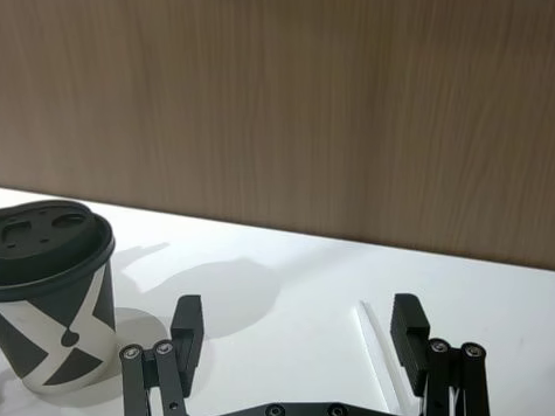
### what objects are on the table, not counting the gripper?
lidded cup, thin white stick or straw

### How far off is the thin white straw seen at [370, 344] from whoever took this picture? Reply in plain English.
Depth: 33.0 cm.

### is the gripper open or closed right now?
open

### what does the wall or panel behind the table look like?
It's brown with a fine vertical wood grain.

